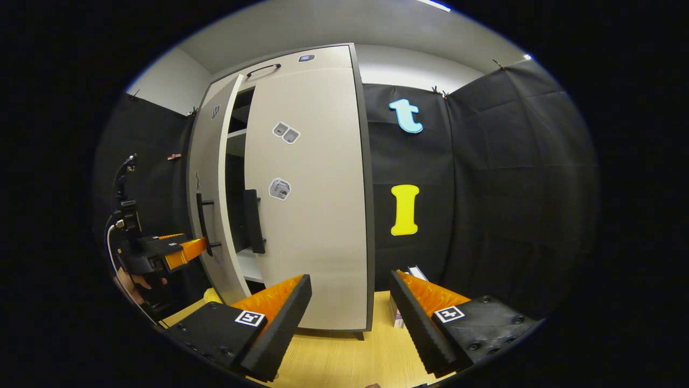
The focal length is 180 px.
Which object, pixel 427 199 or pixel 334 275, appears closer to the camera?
pixel 334 275

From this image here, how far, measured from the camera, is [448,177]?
879mm

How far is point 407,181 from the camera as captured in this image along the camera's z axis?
0.888 m

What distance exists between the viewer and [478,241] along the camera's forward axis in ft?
2.357

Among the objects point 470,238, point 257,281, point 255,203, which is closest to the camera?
point 255,203

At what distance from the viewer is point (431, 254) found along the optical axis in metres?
0.935

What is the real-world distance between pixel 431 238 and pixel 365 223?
2.612 ft

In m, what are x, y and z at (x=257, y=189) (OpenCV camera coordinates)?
(-0.179, -0.019, 0.318)

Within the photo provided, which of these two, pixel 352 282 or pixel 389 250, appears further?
pixel 389 250

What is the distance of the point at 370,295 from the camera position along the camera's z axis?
34.8 centimetres

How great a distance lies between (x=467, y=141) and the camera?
0.752 m

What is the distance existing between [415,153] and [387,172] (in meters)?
0.209

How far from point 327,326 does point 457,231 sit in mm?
916

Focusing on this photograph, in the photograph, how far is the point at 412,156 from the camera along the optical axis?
34.41 inches

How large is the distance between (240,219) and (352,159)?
1.850 ft

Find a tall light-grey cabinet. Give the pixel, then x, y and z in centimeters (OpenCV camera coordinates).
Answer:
(323, 216), at (-4.2, 3.9, 32.4)

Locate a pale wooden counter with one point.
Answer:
(344, 350)

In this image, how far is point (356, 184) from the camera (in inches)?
12.56

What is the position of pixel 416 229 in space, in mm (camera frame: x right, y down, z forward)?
(410, 203, 916)
